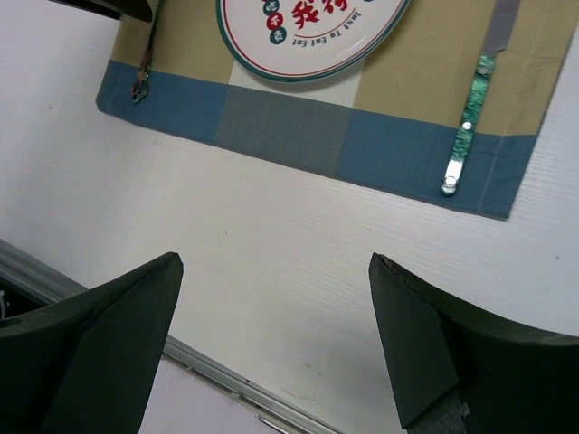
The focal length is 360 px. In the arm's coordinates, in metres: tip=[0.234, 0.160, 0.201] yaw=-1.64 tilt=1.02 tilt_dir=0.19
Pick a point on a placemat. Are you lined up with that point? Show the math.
Placemat: at (374, 126)
Going straight down, the gripper lands at: (361, 256)
Error right in the picture ≈ 0.014 m
Error up in the picture ≈ 0.116 m
Picture right, in the arm's axes = (cos(yaw), sin(yaw)) = (cos(-1.64), sin(-1.64)) = (-0.069, -0.998)
Picture up, in the arm's axes = (-sin(yaw), cos(yaw)) = (0.998, -0.069)
Move = error right × picture right + error up × picture up = 0.014 × (-0.069, -0.998) + 0.116 × (0.998, -0.069) = (0.115, -0.022) m
Goal = tip + move = (0.234, 0.160) + (0.115, -0.022) = (0.349, 0.138) m
Length of the move = √(0.115² + (-0.022)²) = 0.117 m
Lined up (within 0.02 m)? 0.117 ≥ 0.02, so no
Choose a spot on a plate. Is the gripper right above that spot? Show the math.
Plate: at (284, 40)
Going straight down, the gripper lands at: (361, 256)
Error right in the picture ≈ -0.073 m
Error up in the picture ≈ 0.212 m
Picture right, in the arm's axes = (cos(yaw), sin(yaw)) = (cos(-1.64), sin(-1.64)) = (-0.069, -0.998)
Picture up, in the arm's axes = (-sin(yaw), cos(yaw)) = (0.998, -0.069)
Move = error right × picture right + error up × picture up = -0.073 × (-0.069, -0.998) + 0.212 × (0.998, -0.069) = (0.217, 0.058) m
Goal = tip + move = (0.234, 0.160) + (0.217, 0.058) = (0.451, 0.218) m
Length of the move = √(0.217² + 0.058²) = 0.225 m
Lined up (within 0.02 m)? 0.225 ≥ 0.02, so no
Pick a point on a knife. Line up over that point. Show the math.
Knife: at (499, 31)
Going straight down, the gripper lands at: (361, 256)
Error right in the picture ≈ 0.115 m
Error up in the picture ≈ 0.181 m
Picture right, in the arm's axes = (cos(yaw), sin(yaw)) = (cos(-1.64), sin(-1.64)) = (-0.069, -0.998)
Picture up, in the arm's axes = (-sin(yaw), cos(yaw)) = (0.998, -0.069)
Move = error right × picture right + error up × picture up = 0.115 × (-0.069, -0.998) + 0.181 × (0.998, -0.069) = (0.173, -0.127) m
Goal = tip + move = (0.234, 0.160) + (0.173, -0.127) = (0.407, 0.033) m
Length of the move = √(0.173² + (-0.127)²) = 0.215 m
Lined up before moving (within 0.02 m)? 0.215 ≥ 0.02, so no
